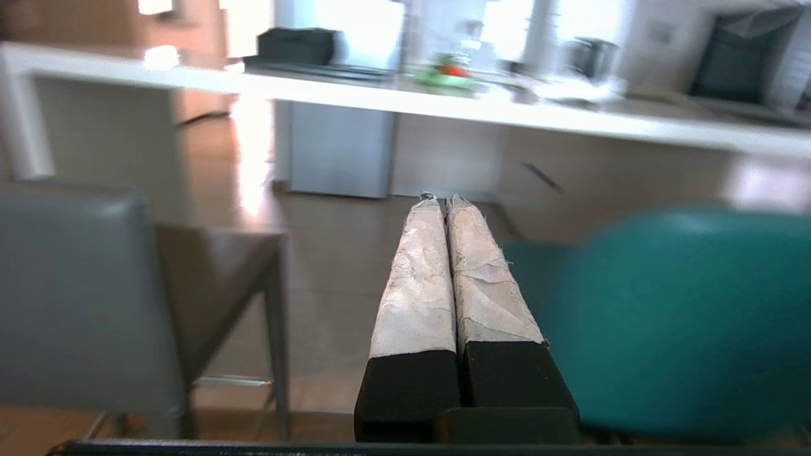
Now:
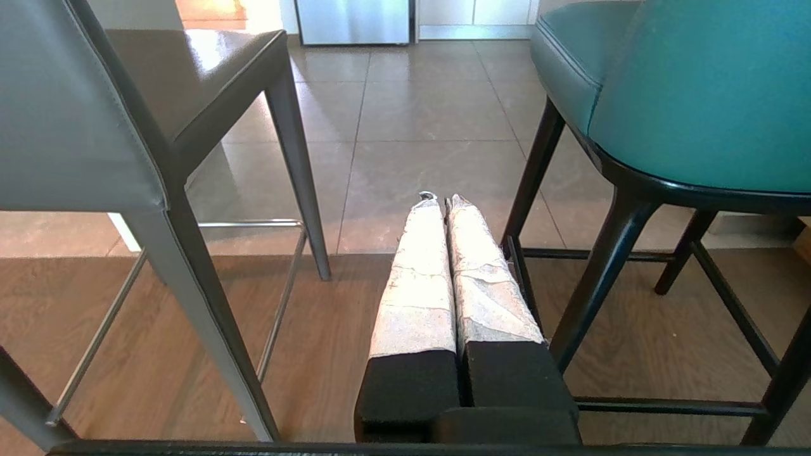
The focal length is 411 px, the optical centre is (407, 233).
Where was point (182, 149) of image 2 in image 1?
[201, 361]
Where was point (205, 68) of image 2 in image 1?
[222, 275]
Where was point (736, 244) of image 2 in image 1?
hidden
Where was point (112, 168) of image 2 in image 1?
[149, 386]
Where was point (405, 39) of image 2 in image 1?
[380, 194]
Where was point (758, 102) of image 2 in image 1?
[612, 372]
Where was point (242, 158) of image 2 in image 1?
hidden
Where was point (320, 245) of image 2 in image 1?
[285, 401]
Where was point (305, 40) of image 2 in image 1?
[294, 187]
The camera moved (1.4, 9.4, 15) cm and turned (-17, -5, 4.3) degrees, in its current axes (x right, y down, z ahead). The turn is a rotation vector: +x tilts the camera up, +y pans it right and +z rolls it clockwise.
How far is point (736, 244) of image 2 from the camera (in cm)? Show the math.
Match in image 1: hidden, so can't triangulate
Depth by eye: about 107.5 cm
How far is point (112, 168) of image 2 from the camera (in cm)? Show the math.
Match in image 1: (149, 386)
Lens distortion: small
Without the rotation = (149, 386) rotated by (17, 5, -4.3) degrees = (218, 269)
Parallax in x = 218 - 112 = 106 px
Pixels from centre = 218 - 407 = -189 px
Depth = (focal length * move right - pixels from centre * move ahead) / parallax = (411 * 1.4 - (-189) * 15) / 106 = (575.4 - (-2835)) / 106 = 3410.4 / 106 = 32.2 cm
